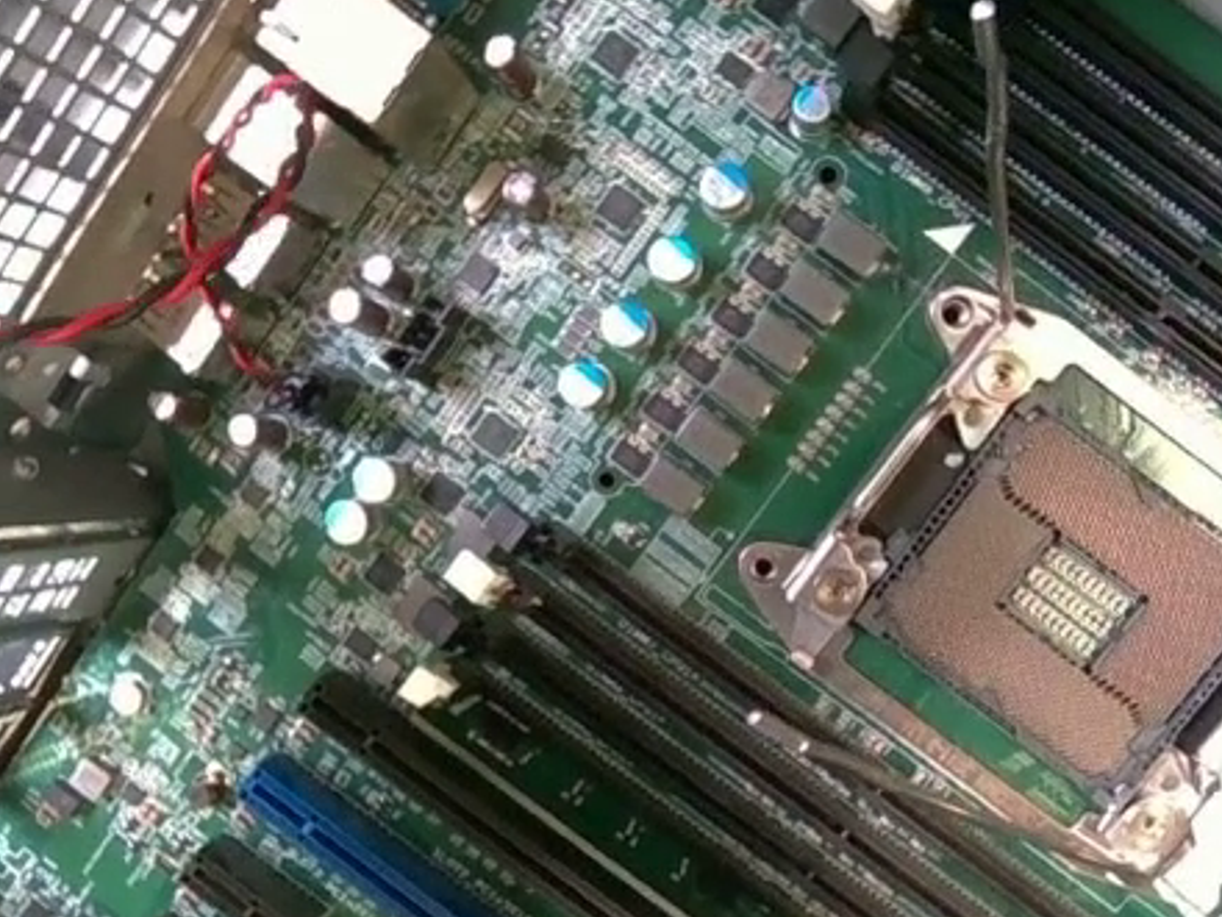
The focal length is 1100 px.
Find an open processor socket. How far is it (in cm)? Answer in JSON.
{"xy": [1078, 584], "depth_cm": 19.5}
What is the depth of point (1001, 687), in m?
0.20
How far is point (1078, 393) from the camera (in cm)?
19.2
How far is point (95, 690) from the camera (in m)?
0.21
